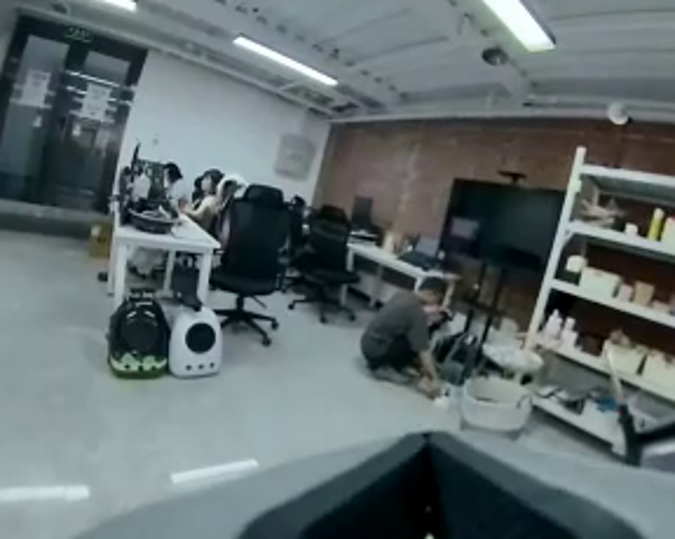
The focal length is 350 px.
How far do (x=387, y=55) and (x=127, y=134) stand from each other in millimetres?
3572

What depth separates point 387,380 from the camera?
2.627 metres

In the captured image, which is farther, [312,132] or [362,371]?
[312,132]

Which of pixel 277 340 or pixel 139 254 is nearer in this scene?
pixel 277 340

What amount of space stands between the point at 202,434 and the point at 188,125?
4503 millimetres

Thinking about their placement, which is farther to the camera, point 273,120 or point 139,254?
point 273,120

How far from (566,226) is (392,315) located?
56.23 inches

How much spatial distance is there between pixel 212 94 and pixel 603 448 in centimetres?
608.9

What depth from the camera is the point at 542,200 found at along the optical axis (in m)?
2.533

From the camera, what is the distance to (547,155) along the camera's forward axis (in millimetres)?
2916

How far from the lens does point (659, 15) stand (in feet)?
4.482

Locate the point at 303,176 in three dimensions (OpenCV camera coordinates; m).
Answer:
(-0.593, -1.546, 5.882)

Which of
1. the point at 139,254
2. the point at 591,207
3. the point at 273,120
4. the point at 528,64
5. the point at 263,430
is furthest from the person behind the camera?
the point at 273,120

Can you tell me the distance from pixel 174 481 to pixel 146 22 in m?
4.530

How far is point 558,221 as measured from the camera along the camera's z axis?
2.434 metres

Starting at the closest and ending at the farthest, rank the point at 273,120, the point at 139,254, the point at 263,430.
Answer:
the point at 263,430
the point at 139,254
the point at 273,120

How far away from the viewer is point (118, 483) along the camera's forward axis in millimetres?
1229

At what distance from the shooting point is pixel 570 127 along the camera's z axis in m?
2.733

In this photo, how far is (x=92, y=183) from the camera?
4.442 m

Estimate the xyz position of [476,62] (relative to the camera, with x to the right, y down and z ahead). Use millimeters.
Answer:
(1319, -2096, 3013)

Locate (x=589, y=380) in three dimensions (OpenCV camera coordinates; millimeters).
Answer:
(2055, 968, 2400)

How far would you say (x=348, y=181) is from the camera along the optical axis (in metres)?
5.258

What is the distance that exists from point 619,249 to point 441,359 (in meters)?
1.779
